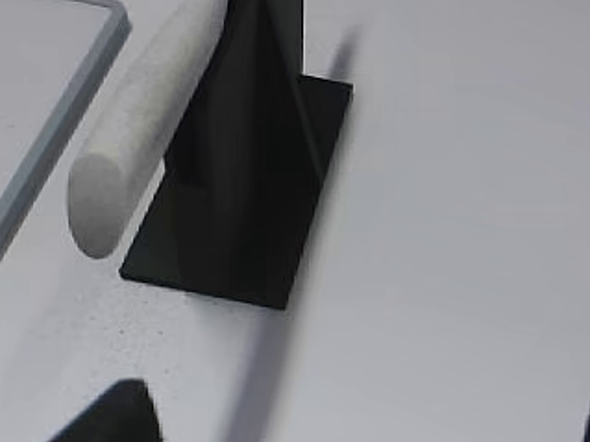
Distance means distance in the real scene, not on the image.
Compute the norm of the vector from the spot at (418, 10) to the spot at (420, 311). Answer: about 22.6cm
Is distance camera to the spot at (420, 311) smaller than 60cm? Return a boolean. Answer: true
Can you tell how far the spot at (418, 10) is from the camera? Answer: about 56.4cm
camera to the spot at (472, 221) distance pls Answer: about 45.6cm
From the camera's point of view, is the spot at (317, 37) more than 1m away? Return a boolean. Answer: false
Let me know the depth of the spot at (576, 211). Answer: about 46.1cm
